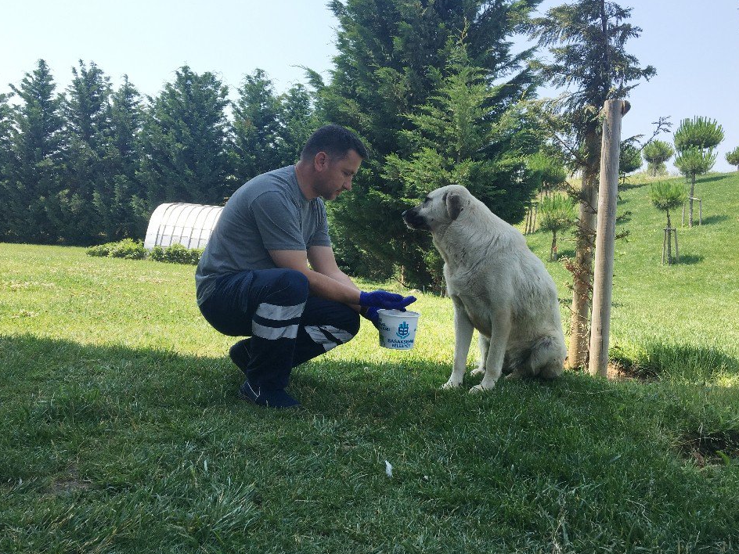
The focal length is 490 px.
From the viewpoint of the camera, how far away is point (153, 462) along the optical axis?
7.91ft

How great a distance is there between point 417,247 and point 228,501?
1032 centimetres

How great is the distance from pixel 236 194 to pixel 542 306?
244cm

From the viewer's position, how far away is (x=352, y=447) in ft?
9.11

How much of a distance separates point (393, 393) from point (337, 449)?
0.94 meters

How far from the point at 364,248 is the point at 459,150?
388 centimetres

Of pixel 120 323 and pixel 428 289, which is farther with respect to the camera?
pixel 428 289

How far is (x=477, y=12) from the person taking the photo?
1225 centimetres

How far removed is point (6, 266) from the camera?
12.4 metres

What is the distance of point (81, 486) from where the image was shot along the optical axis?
2.22 m

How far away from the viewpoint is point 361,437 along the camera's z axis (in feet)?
9.52

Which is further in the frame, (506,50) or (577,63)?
(506,50)

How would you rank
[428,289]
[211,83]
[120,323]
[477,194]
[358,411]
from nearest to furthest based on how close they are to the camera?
1. [358,411]
2. [120,323]
3. [477,194]
4. [428,289]
5. [211,83]

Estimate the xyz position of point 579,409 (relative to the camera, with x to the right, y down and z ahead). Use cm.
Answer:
(138, 87, 319)

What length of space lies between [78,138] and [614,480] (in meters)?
34.0

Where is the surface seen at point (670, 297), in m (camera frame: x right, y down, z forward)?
(8.21, 0.57, 13.26)

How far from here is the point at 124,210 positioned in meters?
27.5

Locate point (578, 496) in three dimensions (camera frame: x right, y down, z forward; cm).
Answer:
(96, 100, 222)

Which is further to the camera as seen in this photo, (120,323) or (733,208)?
(733,208)

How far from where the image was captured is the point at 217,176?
27341 mm

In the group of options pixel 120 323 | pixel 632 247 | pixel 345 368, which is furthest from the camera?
pixel 632 247

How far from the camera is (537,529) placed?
6.85 feet

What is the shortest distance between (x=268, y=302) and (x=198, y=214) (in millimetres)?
20245
